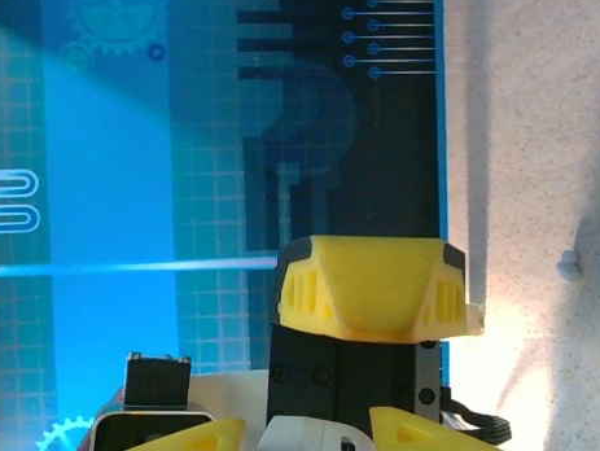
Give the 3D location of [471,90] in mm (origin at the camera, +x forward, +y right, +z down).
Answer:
(642, 214, -169)

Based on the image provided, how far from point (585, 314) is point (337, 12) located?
59.0cm

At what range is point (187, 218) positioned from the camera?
2.554 feet

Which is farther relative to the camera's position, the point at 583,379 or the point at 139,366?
the point at 583,379

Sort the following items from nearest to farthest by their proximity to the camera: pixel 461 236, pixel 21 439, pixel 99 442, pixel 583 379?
pixel 99 442, pixel 583 379, pixel 461 236, pixel 21 439

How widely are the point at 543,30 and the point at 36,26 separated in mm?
705

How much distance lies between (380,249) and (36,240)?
768 mm

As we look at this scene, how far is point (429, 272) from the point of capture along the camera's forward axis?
0.12 meters

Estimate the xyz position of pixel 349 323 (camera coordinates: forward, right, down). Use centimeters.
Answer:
(11.1, 1.1, 2.2)

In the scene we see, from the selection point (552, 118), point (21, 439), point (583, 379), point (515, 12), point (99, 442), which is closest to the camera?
point (99, 442)

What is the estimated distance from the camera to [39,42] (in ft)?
2.54

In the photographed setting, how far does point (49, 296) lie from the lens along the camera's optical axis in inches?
30.09

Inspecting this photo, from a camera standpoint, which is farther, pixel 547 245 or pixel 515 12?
pixel 515 12

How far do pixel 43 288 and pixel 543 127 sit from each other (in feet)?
2.32

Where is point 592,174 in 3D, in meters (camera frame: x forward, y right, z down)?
(0.394, 0.227, -0.040)

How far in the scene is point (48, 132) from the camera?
30.35 inches

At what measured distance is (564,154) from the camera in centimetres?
43.5

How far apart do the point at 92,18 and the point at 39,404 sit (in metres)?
0.60

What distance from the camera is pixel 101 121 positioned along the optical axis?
30.56 inches

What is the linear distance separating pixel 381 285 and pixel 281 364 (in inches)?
3.14

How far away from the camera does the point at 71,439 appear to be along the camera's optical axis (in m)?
0.76

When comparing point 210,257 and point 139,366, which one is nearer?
point 139,366

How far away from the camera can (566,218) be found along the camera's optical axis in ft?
1.41
